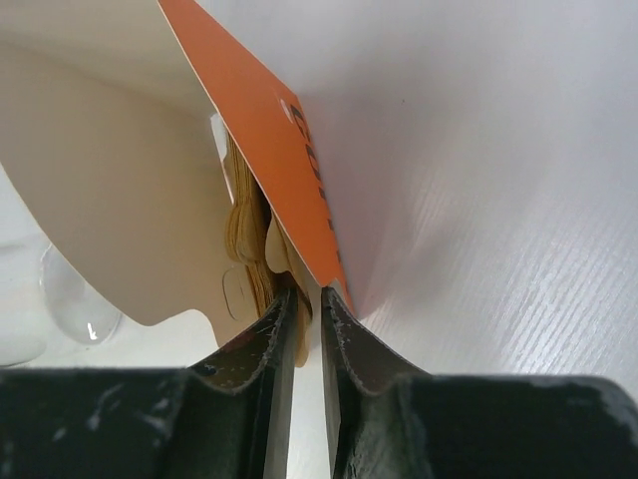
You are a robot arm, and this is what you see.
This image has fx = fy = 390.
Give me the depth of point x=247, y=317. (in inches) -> about 7.6 inches
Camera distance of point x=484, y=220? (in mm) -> about 177 millimetres
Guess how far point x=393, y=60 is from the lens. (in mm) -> about 185 millimetres
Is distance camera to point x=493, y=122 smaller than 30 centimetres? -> yes
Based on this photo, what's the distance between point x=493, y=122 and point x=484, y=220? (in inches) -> about 1.7 inches
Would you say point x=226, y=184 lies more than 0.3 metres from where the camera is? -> no
